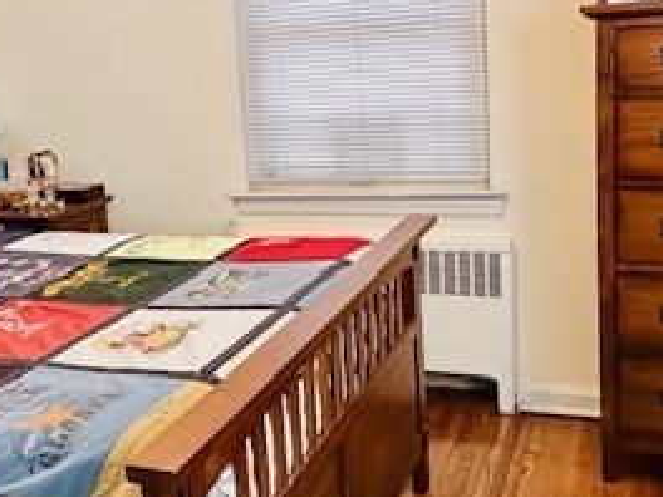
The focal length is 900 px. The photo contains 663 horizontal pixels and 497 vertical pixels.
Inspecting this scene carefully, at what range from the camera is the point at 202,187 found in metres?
3.52

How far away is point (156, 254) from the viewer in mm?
2576

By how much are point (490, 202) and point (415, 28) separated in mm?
656

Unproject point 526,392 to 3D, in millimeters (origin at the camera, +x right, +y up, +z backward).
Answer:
(667, -494, -3263)

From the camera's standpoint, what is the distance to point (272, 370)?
5.19 feet

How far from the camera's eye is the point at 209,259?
2.50 metres

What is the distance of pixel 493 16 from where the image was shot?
9.85 feet

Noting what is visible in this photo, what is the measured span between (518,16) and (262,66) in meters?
0.95

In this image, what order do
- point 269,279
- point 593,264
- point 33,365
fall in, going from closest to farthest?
point 33,365
point 269,279
point 593,264

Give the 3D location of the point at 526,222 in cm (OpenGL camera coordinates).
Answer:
(66, 10, -315)

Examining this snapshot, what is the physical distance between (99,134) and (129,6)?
0.54 m

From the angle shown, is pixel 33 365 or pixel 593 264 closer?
pixel 33 365

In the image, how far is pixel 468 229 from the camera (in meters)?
3.20

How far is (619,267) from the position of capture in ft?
8.58

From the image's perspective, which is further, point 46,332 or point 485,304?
point 485,304

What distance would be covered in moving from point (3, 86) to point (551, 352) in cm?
243

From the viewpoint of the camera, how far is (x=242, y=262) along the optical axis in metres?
2.45

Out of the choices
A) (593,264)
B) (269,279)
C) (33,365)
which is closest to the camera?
(33,365)

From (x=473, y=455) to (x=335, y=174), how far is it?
1.10m

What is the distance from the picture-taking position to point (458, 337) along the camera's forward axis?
3.24 meters

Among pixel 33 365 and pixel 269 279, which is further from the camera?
pixel 269 279

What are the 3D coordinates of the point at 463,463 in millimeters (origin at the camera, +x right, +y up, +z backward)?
(400, -660, -2912)

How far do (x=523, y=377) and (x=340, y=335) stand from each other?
1447 millimetres
